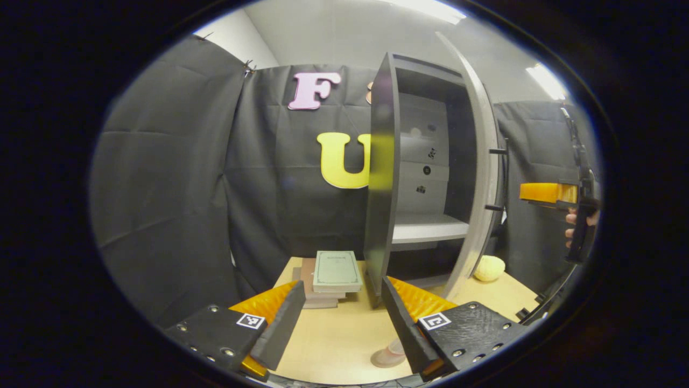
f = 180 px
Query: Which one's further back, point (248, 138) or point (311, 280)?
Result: Point (248, 138)
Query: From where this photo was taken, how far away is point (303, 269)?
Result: 67.2 centimetres
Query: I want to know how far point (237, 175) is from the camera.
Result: 76.2 centimetres
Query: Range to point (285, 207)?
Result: 84.7 centimetres
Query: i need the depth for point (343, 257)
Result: 73.0 centimetres
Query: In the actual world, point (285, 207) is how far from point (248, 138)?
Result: 46.7 centimetres
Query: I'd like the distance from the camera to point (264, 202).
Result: 81.4 centimetres
